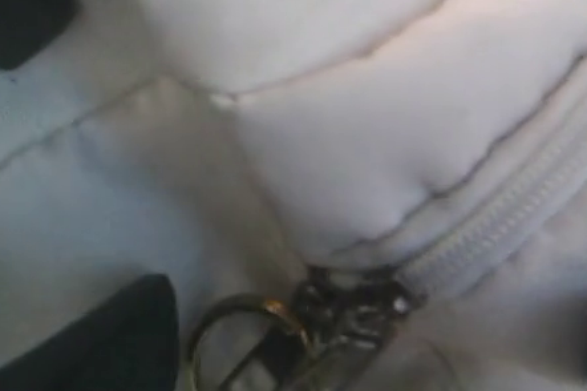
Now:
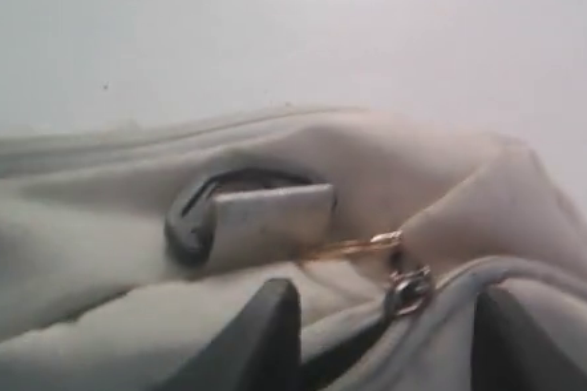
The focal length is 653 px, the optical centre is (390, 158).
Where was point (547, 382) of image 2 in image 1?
on the gripper
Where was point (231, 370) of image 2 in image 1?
on the gripper
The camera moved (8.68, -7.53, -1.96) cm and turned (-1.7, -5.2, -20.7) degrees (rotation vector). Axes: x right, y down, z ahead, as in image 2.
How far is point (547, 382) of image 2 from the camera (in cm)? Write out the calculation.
In image 1: it moves with the camera, so can't triangulate
Estimated depth ≈ 8.6 cm
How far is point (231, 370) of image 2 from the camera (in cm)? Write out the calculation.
In image 1: it moves with the camera, so can't triangulate
Estimated depth ≈ 8.5 cm
